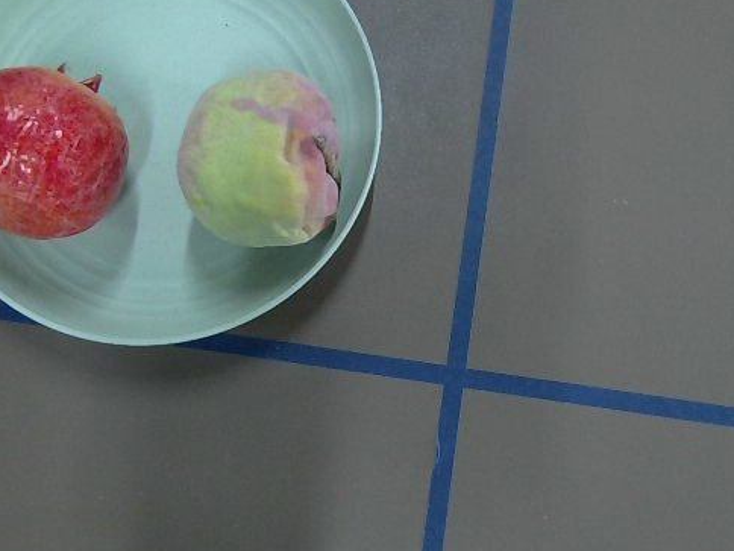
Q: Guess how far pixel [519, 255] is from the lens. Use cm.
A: Somewhere near 37.2 centimeters.
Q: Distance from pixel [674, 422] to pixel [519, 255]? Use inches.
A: They're about 4.6 inches apart.
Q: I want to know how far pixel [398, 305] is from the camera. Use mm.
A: I'd say 367 millimeters.
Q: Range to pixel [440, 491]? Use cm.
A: About 35.3 centimeters.
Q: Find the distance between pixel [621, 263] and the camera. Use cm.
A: Somewhere near 37.2 centimeters.
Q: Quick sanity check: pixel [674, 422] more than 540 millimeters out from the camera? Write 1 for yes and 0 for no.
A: 0
